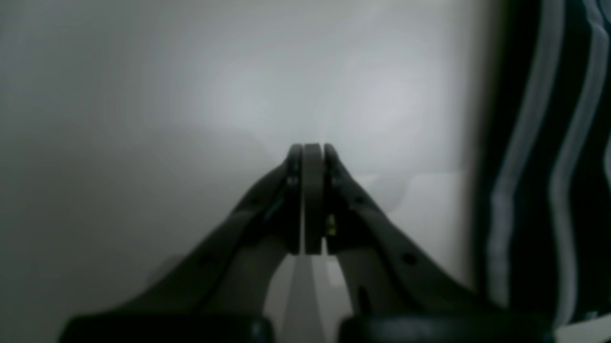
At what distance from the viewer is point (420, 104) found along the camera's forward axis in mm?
136

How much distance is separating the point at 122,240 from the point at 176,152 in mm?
54

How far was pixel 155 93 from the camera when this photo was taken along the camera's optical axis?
140 millimetres

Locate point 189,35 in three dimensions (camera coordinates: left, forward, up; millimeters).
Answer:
(66, 141, 76)

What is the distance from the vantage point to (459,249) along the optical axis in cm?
13.5

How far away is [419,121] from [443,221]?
5.4 cm

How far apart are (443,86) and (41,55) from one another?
22.2 cm

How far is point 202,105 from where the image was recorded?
0.139 metres

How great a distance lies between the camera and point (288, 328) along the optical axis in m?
0.132

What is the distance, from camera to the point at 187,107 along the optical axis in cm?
13.9

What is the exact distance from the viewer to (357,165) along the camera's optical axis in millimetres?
136

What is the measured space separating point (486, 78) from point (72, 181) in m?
0.228

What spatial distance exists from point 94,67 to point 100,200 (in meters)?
0.073

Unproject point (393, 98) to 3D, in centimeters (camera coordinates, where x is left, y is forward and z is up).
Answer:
(-4.4, 13.7, 4.0)

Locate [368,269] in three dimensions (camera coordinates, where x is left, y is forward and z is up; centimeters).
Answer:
(-1.6, 7.2, -2.7)

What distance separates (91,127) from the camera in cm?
13.9

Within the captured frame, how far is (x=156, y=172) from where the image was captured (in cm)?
13.7

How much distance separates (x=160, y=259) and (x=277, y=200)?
89mm
